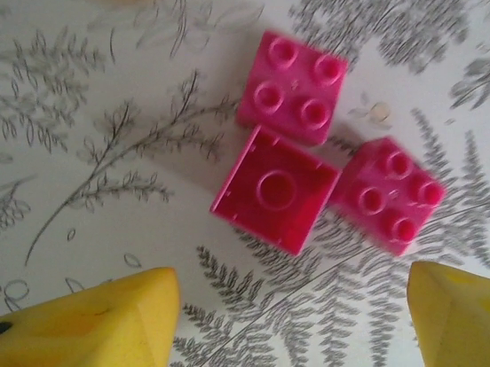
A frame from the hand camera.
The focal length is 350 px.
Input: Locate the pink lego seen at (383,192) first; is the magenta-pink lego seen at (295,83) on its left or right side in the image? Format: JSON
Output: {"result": "left"}
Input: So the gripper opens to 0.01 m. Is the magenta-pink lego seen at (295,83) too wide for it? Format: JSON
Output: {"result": true}
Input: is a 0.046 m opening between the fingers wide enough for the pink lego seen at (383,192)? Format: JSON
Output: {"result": true}
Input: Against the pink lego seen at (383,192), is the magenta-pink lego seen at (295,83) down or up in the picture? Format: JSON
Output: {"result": "up"}
